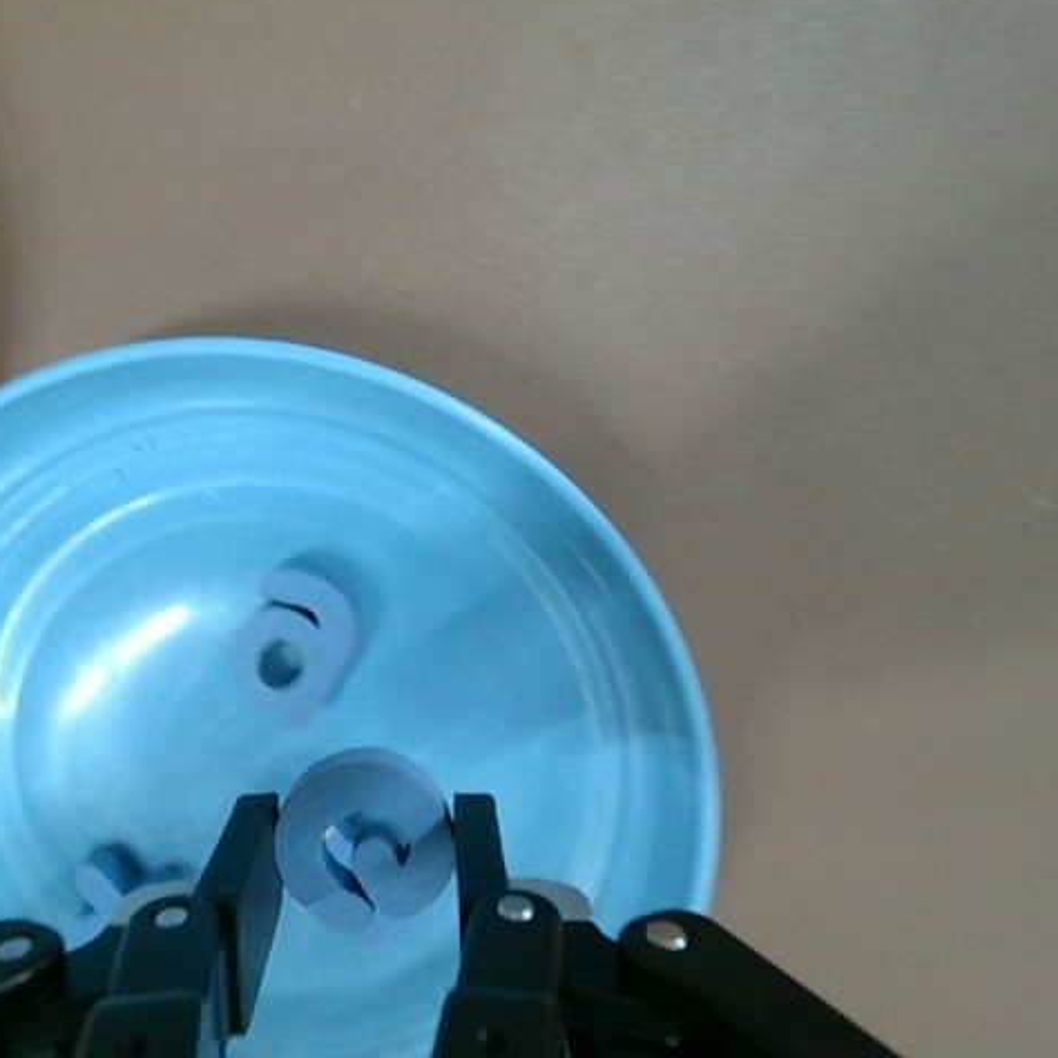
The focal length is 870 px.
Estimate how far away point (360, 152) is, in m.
0.182
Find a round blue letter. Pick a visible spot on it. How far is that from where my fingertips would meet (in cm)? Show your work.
Where the fingertips would meet: pixel (363, 840), depth ≈ 16.4 cm
Round blue letter: pixel (358, 844), depth ≈ 14.1 cm
Forward = object depth - fingertip depth = 14.1 - 16.4 = -2.3 cm
Right of the fingertips ≈ 0.1 cm
Down from the fingertips ≈ -0.8 cm
Total distance = sqrt(forward^2 + right^2 + down^2) = sqrt((-2.3)^2 + 0.1^2 + (-0.8)^2) = 2.4 cm
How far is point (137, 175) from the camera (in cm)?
18.5
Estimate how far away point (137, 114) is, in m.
0.183
